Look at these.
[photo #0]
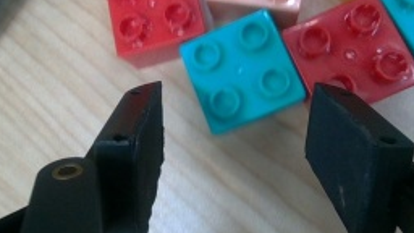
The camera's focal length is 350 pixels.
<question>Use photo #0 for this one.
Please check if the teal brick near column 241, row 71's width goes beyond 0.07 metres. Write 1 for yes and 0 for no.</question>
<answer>0</answer>
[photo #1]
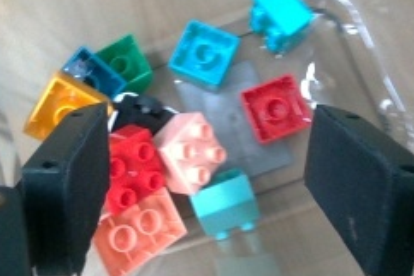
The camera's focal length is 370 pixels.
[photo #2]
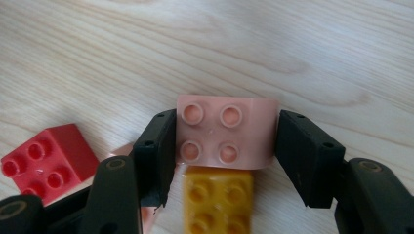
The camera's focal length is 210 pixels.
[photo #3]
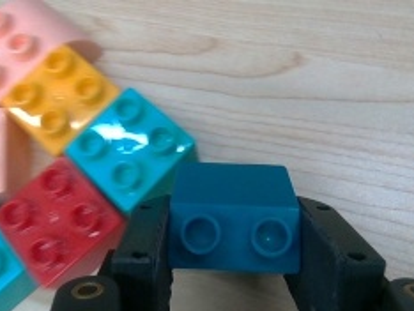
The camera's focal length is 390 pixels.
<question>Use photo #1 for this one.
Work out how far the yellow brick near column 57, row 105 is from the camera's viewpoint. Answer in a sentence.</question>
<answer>The camera's distance to the yellow brick near column 57, row 105 comes out to 0.181 metres.</answer>
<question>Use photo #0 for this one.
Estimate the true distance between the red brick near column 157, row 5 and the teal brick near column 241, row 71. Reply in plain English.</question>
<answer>Straight-line distance, the red brick near column 157, row 5 to the teal brick near column 241, row 71: 0.037 metres.</answer>
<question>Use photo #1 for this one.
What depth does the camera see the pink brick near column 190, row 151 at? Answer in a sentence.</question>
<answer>The pink brick near column 190, row 151 is at a depth of 0.190 metres.</answer>
